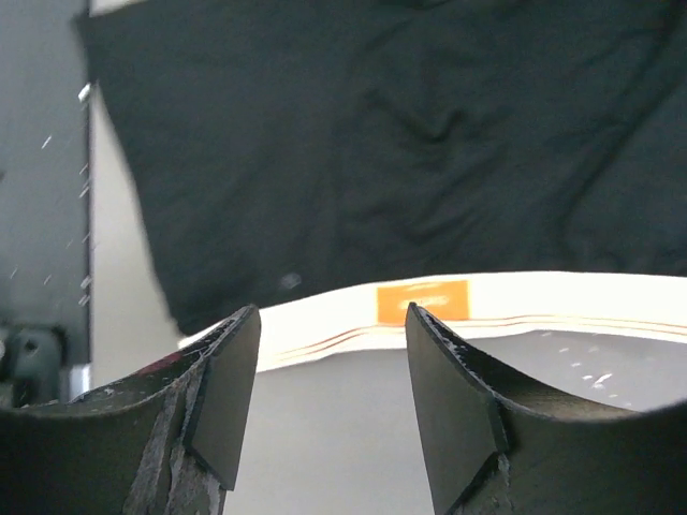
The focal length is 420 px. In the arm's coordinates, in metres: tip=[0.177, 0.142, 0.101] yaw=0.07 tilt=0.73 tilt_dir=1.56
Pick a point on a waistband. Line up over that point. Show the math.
Waistband: at (322, 327)
Going straight down, the gripper lands at: (323, 276)
Offset right in the image ≈ -0.001 m
Offset up in the image ≈ -0.027 m
Image right, in the arm's axes = (cos(yaw), sin(yaw)) = (cos(0.07), sin(0.07)) = (0.998, 0.070)
Image up, in the arm's axes = (-sin(yaw), cos(yaw)) = (-0.070, 0.998)
Move = offset right × image right + offset up × image up = -0.001 × (0.998, 0.070) + (-0.027) × (-0.070, 0.998) = (0.001, -0.027) m
New position = tip + move = (0.177, 0.142) + (0.001, -0.027) = (0.178, 0.115) m
Length of the move = √(0.001² + (-0.027)²) = 0.027 m
Lined up before the move (within 0.02 m)? 0.027 ≥ 0.02, so no
